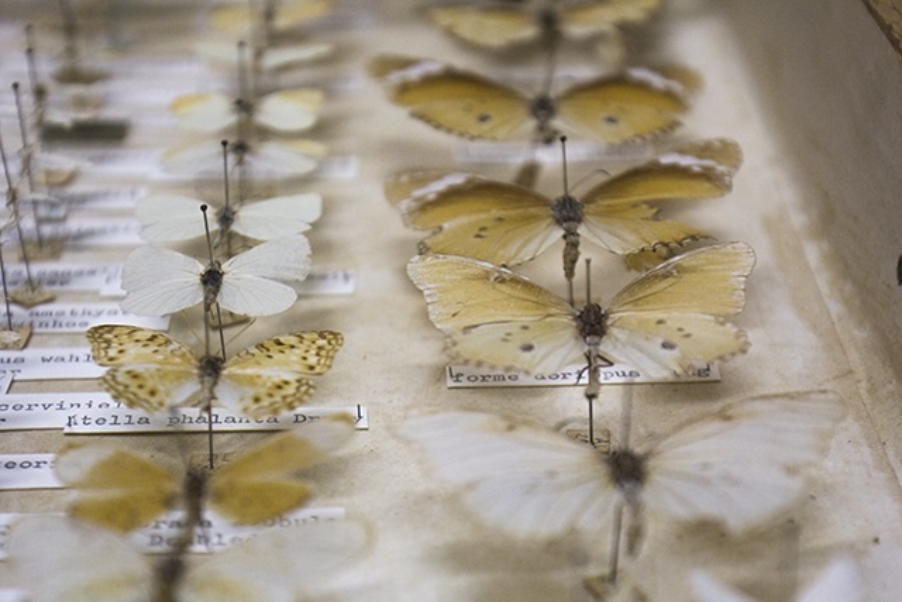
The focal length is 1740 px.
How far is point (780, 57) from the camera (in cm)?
50.5
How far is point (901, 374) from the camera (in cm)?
40.9
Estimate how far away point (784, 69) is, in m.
0.501
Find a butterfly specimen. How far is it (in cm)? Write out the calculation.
Pixel: (649, 475)
Edges: (437, 475), (826, 450)
Span in the image = √((826 - 437)² + (475 - 450)²) = 390 px
Actual span ≈ 7.8 cm
Distance from the camera = focal length · actual span / span in the image = 1740 · 7.8 / 390 = 34.8 cm
